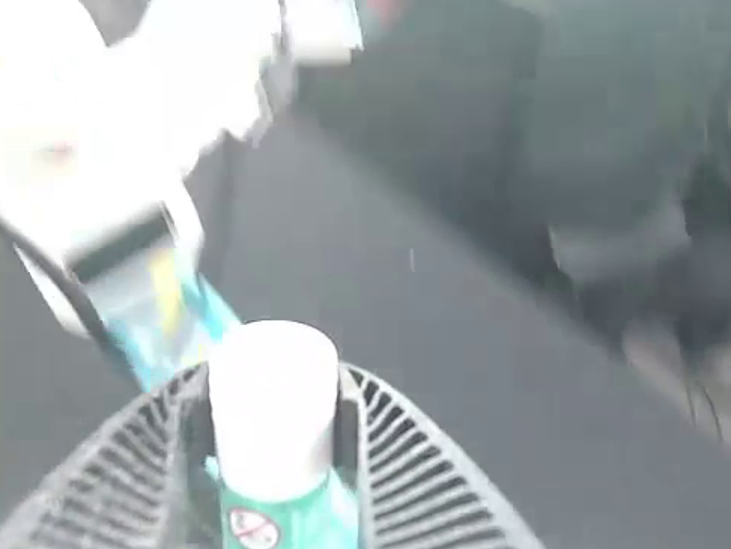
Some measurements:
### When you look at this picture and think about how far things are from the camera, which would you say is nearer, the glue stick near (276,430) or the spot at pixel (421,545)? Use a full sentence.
Of the glue stick near (276,430) and the spot at pixel (421,545), the lower depth value goes to the spot at pixel (421,545).

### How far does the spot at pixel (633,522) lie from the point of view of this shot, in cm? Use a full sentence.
The estimated depth of the spot at pixel (633,522) from the camera is 40.7 cm.

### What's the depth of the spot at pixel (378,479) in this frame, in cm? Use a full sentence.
Looking through the camera, the spot at pixel (378,479) is about 9.9 cm away.

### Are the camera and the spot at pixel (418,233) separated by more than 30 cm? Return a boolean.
true

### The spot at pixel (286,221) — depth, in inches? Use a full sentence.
The camera sees the spot at pixel (286,221) at a depth of 20.4 in.

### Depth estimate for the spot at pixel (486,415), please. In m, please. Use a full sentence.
The camera is separated from the spot at pixel (486,415) by 0.435 m.

